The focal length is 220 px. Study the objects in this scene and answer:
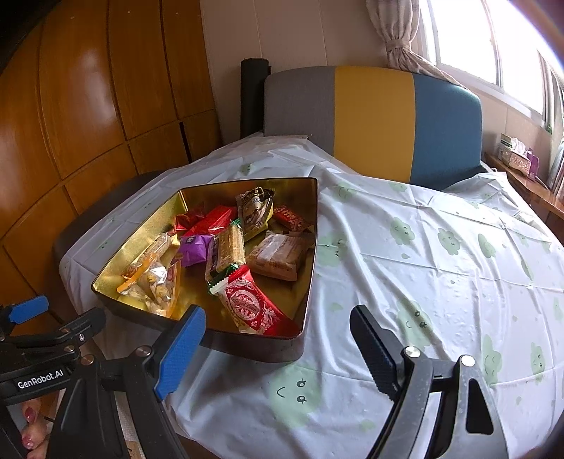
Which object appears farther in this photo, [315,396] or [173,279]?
[173,279]

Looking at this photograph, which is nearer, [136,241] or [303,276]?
[303,276]

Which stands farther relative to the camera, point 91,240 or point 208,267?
point 91,240

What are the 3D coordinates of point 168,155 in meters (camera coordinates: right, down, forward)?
(-0.619, -0.521, 1.056)

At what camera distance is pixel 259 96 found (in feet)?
3.311

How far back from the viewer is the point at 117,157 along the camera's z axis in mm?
755

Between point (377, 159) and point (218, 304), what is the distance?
934 millimetres

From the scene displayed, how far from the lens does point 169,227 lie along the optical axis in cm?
37.9

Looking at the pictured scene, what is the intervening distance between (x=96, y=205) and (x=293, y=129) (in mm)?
958

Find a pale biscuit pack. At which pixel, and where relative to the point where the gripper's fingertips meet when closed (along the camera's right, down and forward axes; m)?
[277,256], offset (0.000, -0.025, 0.118)

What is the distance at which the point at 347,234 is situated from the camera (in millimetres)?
302

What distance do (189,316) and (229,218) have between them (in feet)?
0.926

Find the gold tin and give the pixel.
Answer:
[312, 230]

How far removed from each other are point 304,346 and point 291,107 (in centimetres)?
106.0

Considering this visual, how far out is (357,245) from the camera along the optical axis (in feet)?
0.945

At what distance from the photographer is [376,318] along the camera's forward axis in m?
0.201

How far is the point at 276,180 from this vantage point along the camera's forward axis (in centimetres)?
35.7

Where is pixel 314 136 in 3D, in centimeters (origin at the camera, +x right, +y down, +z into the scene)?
(18.2, -52.3, 92.8)

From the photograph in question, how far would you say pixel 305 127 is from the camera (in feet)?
3.034
